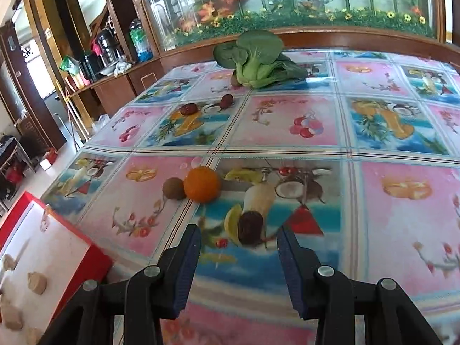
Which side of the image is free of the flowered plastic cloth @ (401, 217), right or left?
left
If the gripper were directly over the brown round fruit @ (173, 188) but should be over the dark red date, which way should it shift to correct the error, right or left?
right
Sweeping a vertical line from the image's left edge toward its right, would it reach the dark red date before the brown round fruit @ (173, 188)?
no
